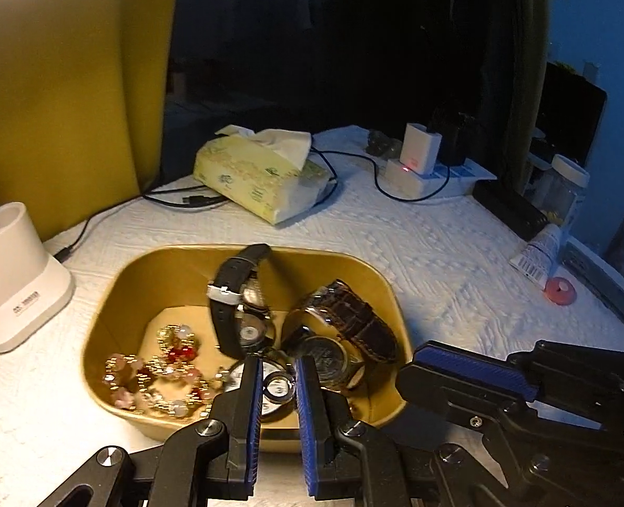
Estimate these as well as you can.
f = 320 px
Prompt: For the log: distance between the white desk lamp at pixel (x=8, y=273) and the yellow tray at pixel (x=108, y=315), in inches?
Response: 5.4 inches

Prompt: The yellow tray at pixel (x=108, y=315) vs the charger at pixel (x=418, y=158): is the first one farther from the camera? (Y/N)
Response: N

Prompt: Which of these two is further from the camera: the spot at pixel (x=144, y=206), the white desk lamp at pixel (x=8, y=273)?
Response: The spot at pixel (x=144, y=206)

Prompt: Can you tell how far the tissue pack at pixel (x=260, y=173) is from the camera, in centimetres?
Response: 29.1 centimetres

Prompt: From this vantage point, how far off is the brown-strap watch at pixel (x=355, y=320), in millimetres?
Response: 146 millimetres

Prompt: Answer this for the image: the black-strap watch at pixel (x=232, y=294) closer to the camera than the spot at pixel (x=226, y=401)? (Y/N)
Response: N

